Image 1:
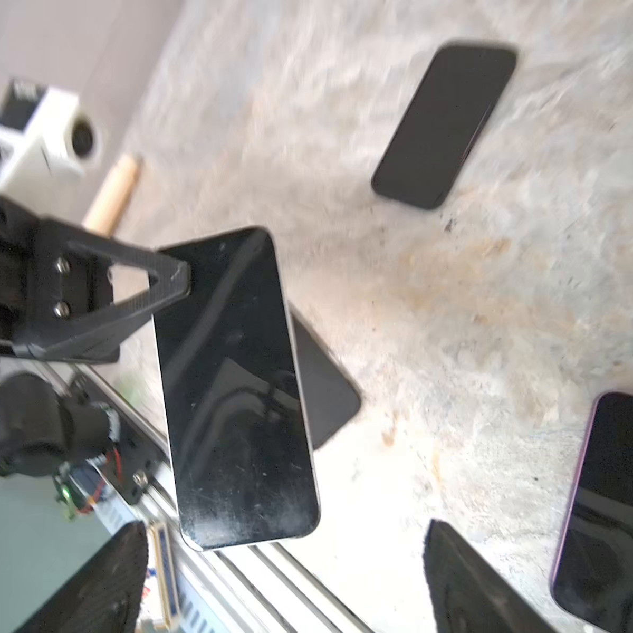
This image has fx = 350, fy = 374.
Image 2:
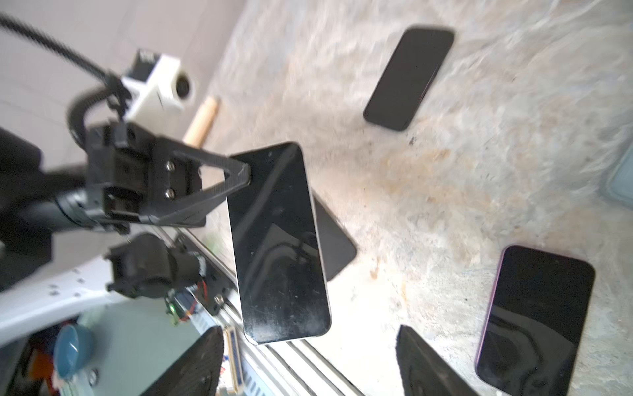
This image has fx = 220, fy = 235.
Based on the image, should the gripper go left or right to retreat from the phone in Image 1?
Left
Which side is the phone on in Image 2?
Right
